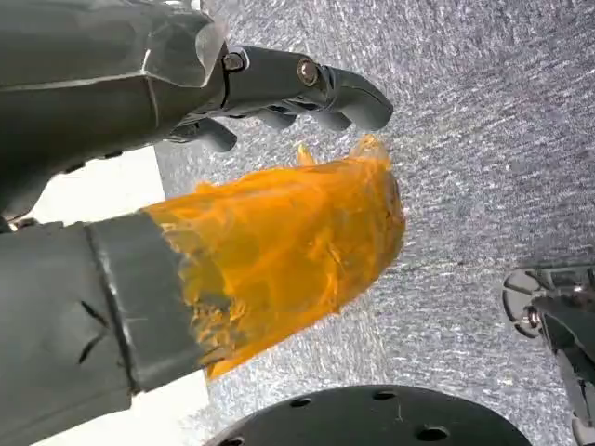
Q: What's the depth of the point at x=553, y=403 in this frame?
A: about 51.4 centimetres
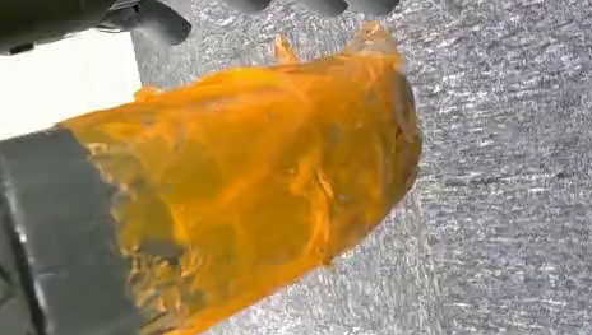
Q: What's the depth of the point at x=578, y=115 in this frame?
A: about 52.3 centimetres
